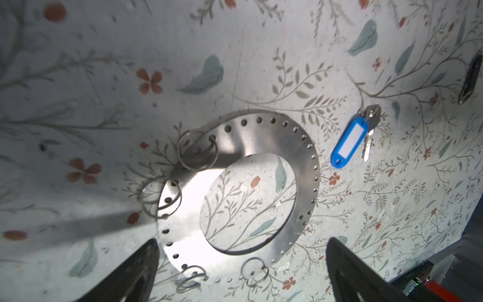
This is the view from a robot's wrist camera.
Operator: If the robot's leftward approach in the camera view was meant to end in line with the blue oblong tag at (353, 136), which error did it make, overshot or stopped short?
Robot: Overshot
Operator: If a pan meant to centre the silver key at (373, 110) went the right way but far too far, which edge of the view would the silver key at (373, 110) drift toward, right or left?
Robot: Left
